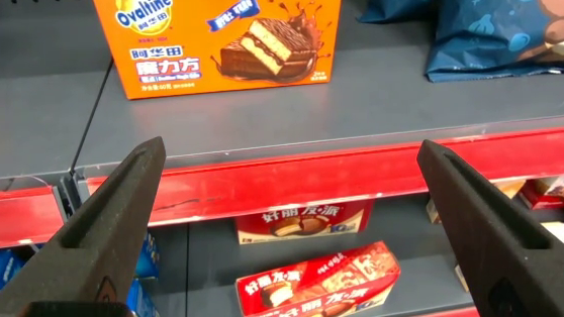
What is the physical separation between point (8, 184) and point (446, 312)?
641mm

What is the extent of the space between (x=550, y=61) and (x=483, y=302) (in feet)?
1.012

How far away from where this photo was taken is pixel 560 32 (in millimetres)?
277

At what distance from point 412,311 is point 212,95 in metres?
0.515

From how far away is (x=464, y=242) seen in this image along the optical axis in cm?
9.8

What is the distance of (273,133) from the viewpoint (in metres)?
0.254

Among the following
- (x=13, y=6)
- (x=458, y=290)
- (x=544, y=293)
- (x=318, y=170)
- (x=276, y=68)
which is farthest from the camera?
(x=458, y=290)

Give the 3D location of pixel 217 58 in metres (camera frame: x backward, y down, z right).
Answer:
(-0.271, -0.083, -0.053)

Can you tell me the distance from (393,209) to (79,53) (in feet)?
2.044

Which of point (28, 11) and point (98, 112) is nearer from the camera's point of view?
point (98, 112)

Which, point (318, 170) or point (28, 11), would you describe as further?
point (28, 11)

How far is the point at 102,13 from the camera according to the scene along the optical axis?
22.5cm

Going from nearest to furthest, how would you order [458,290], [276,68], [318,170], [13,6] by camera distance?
[318,170] → [276,68] → [13,6] → [458,290]

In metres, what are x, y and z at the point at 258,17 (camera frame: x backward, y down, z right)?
(-0.259, -0.111, -0.019)

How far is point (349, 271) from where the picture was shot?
50.4cm

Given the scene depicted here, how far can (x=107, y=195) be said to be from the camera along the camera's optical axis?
3.60 inches

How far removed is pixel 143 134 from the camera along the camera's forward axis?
24.8cm

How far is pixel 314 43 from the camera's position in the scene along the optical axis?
28.9 centimetres

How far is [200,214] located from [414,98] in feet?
0.670

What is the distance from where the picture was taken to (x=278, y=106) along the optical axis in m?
0.281

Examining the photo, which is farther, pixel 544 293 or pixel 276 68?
pixel 276 68

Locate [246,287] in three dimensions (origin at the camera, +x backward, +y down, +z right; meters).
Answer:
(-0.481, 0.189, -0.053)

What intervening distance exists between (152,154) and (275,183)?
135 millimetres
